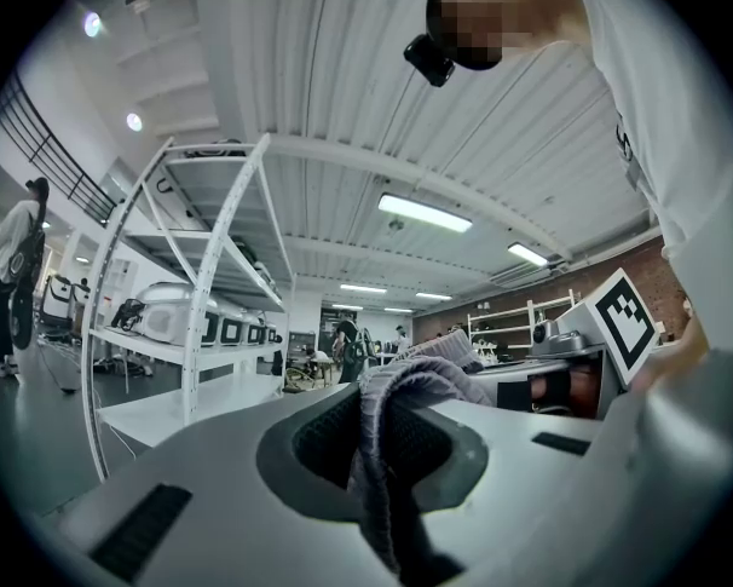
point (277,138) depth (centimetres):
129.6
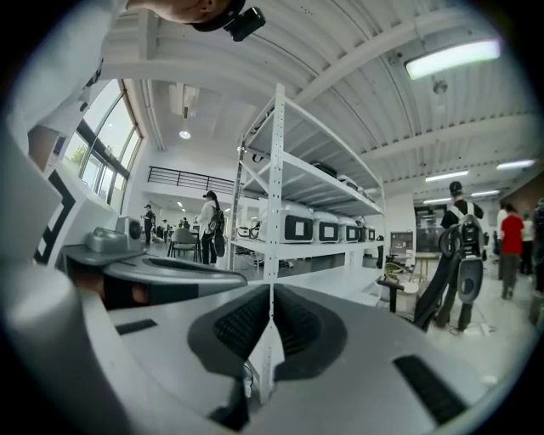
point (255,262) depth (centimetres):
326.5
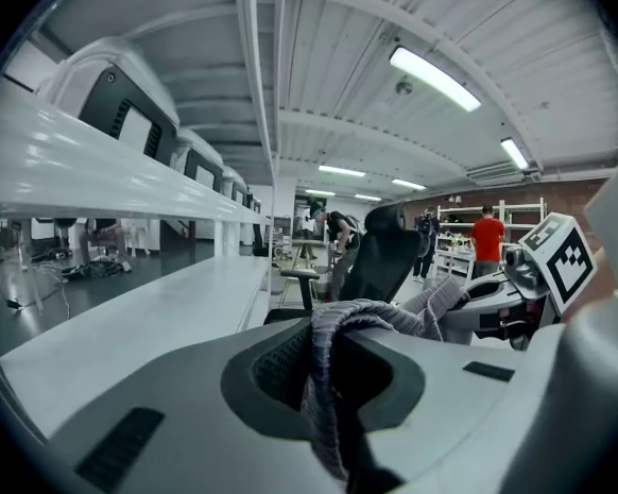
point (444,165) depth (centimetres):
279.5
